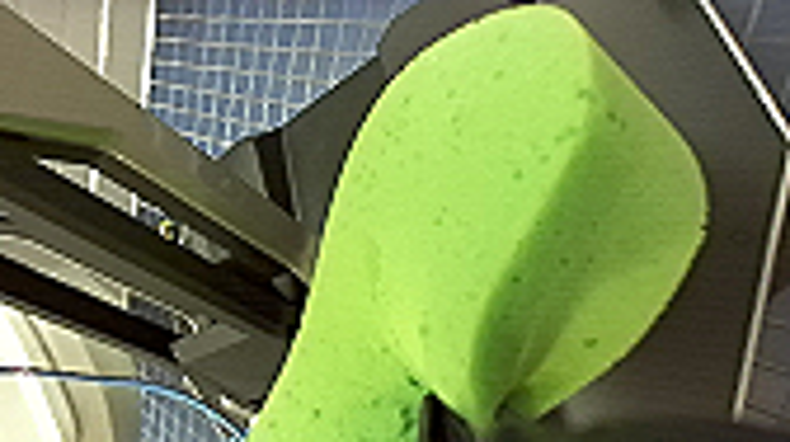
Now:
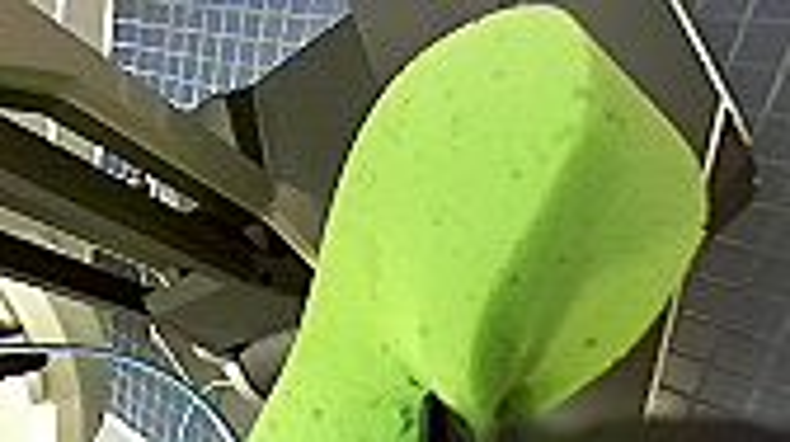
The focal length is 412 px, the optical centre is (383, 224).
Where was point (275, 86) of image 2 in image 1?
[303, 128]
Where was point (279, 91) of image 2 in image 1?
[308, 133]
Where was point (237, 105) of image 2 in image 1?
[265, 149]
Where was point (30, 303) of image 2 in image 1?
[68, 345]
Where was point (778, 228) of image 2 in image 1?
out of view
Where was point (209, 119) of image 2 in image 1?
[237, 166]
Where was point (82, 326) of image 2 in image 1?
[116, 367]
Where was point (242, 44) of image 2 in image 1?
[272, 83]
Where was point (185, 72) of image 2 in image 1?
[219, 111]
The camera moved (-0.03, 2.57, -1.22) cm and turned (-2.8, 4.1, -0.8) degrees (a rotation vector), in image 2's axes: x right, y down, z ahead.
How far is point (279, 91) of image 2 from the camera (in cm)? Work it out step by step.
In image 1: (308, 133)
Lens distortion: small
Without the rotation = (308, 133) rotated by (2.8, -4.1, 0.8) degrees = (277, 109)
Shift in y = 109 - 91 = 18 px
Pixels from centre = 109 - 224 = -115 px
Depth = (focal length · move down - pixels from centre · move ahead) / shift = (412 · 2.57 - (-115) · (-1.22)) / 18 = (1058.84 - 140.3) / 18 = 918.54 / 18 = 51.0 cm
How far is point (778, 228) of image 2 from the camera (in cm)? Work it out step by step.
In image 1: out of view, so can't triangulate
Depth by eye ≈ 48.5 cm
